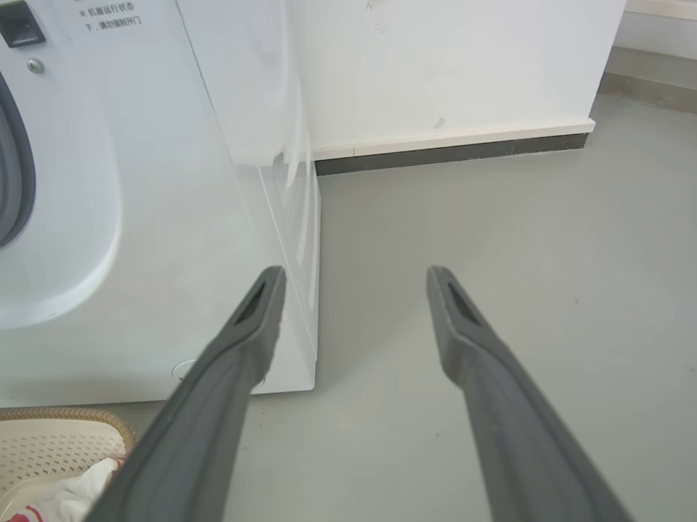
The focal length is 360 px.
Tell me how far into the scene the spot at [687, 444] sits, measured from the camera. 426 mm.
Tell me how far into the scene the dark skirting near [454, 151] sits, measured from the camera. 914 mm.
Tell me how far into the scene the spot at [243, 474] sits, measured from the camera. 468 mm.
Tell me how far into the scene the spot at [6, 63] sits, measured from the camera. 210 mm.
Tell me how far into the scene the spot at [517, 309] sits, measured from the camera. 598 mm.
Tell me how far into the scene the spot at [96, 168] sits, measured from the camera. 262 mm.
